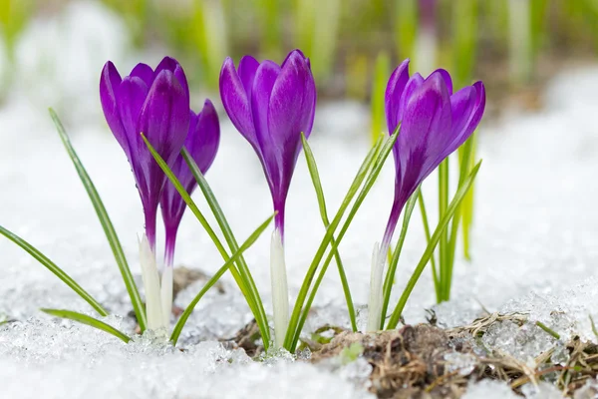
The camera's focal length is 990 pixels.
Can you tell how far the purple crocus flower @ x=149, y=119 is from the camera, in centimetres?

35.0

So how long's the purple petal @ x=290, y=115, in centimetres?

5.2

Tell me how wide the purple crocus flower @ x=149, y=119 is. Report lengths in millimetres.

28

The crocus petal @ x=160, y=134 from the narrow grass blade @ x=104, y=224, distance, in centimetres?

6.3

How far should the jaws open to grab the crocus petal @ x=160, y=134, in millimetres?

17

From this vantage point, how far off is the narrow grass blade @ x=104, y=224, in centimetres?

39.8

